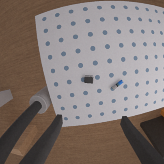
the battery at [117, 84] z-depth (centimeters) = 36.7
the plug at [88, 79] depth from viewpoint (centimeters) = 37.0
pixel [67, 152] distance to camera (centimeters) = 143.8
pixel [115, 154] depth (from camera) (centimeters) = 141.6
camera range to pixel [18, 74] (centimeters) = 112.2
farthest of pixel [8, 37] and pixel [108, 64] = pixel [8, 37]
straight-line distance the plug at [88, 79] to the battery at [117, 84] (centimeters) = 11.4
nearest pick (pixel [134, 110], pixel [84, 153]) = pixel [134, 110]
